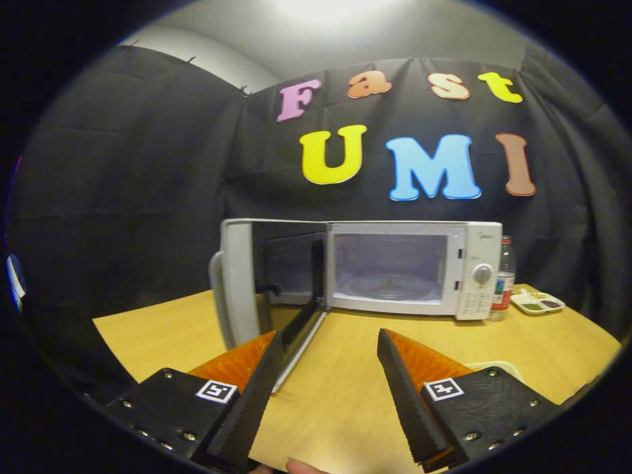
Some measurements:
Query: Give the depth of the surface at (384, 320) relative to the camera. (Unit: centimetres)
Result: ~44.7 cm
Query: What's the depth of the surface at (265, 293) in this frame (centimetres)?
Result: ~21.5 cm
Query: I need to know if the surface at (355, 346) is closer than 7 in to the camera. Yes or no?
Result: No
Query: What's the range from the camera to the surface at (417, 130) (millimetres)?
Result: ~728 mm
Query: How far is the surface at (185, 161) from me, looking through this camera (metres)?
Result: ~0.866 m
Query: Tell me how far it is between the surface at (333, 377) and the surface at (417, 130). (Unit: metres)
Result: ~0.942 m
